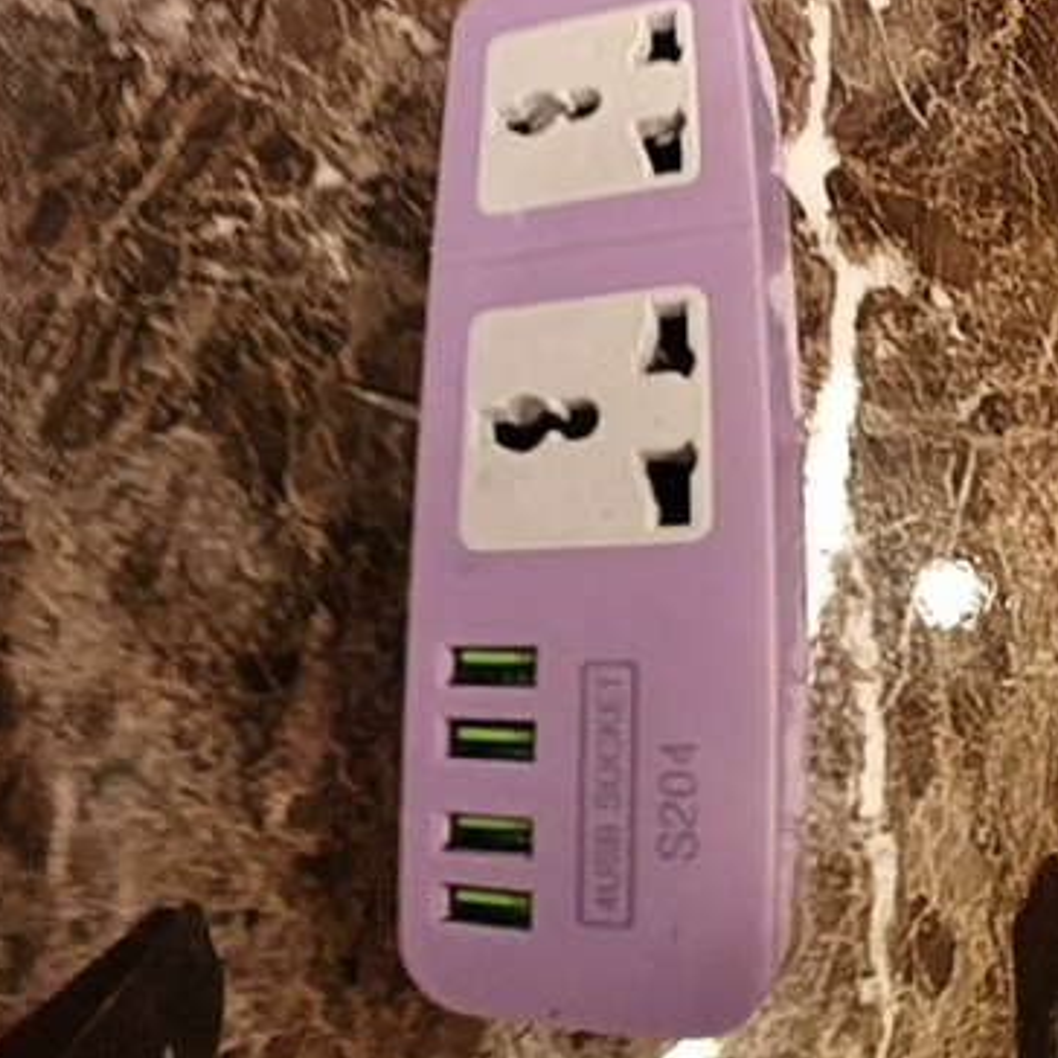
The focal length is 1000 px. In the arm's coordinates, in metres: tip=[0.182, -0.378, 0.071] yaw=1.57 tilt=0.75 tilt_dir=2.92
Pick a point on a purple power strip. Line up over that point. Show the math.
Purple power strip: at (606, 629)
Going straight down, the gripper lands at: (553, 932)
Gap right in the picture ≈ 0.007 m
Gap up in the picture ≈ 0.037 m
Picture right, in the arm's axes = (cos(yaw), sin(yaw)) = (cos(1.57), sin(1.57)) = (0.001, 1.000)
Picture up, in the arm's axes = (-sin(yaw), cos(yaw)) = (-1.000, 0.001)
Move = gap right × picture right + gap up × picture up = 0.007 × (0.001, 1.000) + 0.037 × (-1.000, 0.001) = (-0.037, 0.007) m
New position = tip + move = (0.182, -0.378) + (-0.037, 0.007) = (0.145, -0.371) m
Length of the move = √((-0.037)² + 0.007²) = 0.038 m
Lined up before the move (within 0.02 m)? 0.038 ≥ 0.02, so no
